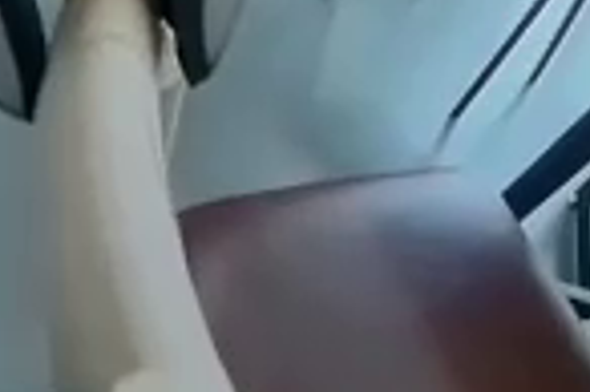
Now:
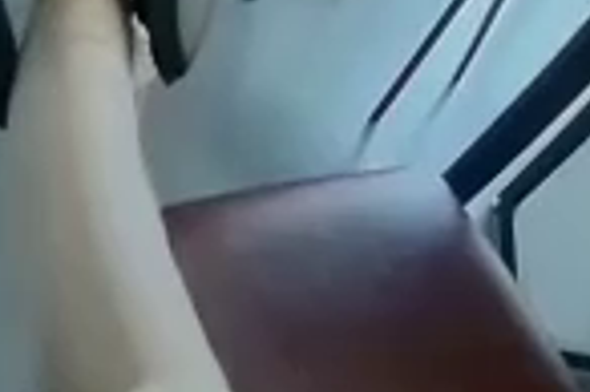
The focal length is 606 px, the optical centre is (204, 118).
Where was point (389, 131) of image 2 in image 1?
[467, 128]
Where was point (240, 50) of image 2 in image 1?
[320, 45]
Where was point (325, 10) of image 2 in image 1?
[403, 7]
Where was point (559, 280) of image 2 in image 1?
out of view
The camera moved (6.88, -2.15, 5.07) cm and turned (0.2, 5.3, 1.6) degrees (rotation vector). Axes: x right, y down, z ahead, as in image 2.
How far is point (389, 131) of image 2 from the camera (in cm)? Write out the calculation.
Same point in image 1: (467, 128)
Lens distortion: too large to triangulate
Depth ≈ 132.9 cm
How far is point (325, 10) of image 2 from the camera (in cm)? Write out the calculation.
Same point in image 1: (403, 7)
Lens distortion: too large to triangulate
Depth ≈ 160.5 cm
